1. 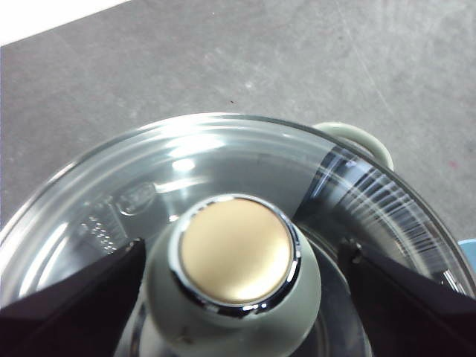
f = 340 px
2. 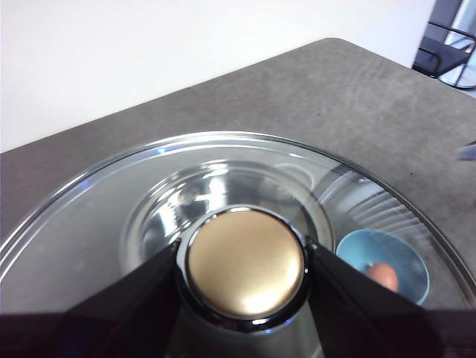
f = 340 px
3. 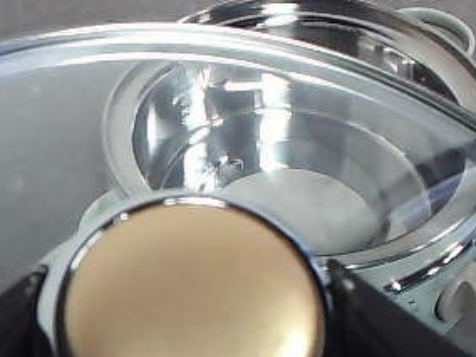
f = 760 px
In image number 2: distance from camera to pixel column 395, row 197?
18.7 cm or so.
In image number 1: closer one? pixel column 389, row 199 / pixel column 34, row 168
I'd say pixel column 389, row 199.
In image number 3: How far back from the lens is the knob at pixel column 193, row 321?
Somewhere near 9.5 cm.
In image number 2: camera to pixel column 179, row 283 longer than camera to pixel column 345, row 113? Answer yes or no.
no
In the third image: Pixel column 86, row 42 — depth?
Around 19.1 cm.
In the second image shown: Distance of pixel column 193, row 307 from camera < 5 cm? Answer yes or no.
no
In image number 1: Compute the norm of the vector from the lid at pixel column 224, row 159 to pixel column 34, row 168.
My estimate is 25.4 cm.
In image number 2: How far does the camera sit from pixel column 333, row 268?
Roughly 10.2 cm from the viewpoint.
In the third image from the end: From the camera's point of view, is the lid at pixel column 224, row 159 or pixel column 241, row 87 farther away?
Pixel column 241, row 87, by depth.
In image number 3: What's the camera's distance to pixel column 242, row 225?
The depth is 10.4 cm.
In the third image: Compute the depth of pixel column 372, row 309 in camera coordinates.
I'd say 11.2 cm.
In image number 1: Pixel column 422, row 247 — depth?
Roughly 19.7 cm from the viewpoint.
